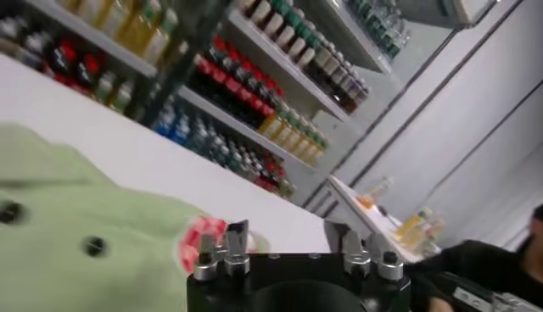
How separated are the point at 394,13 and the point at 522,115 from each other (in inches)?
108.16

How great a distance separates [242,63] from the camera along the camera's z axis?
4.031ft

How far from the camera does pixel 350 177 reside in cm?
277.7

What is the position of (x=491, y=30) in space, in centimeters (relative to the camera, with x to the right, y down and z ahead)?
(196.1, -115.5, 247.2)

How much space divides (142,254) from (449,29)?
1770 millimetres

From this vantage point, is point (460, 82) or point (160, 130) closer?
point (160, 130)

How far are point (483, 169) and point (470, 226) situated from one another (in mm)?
1029

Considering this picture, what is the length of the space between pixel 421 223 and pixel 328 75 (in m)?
0.84

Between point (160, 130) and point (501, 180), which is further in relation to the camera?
point (501, 180)

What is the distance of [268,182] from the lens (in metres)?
1.53

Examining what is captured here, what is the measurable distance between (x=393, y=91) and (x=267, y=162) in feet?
2.55

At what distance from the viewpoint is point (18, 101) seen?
0.950 feet

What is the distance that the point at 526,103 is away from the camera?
3.03 metres

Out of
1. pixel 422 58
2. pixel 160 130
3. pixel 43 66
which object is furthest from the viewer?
pixel 422 58

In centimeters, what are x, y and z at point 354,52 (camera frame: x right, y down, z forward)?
(47.7, -62.6, 161.1)

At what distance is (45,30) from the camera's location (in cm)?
102.2

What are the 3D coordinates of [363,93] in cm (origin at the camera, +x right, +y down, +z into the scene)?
(51.0, -37.2, 155.2)

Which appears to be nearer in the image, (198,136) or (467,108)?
(198,136)

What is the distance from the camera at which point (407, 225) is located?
1.35m

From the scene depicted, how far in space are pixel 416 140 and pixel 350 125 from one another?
1.57 metres

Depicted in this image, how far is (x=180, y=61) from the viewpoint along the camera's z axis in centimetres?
99.2

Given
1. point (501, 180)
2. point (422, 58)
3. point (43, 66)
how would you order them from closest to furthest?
point (43, 66)
point (422, 58)
point (501, 180)

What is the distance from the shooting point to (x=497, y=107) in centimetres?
291.4
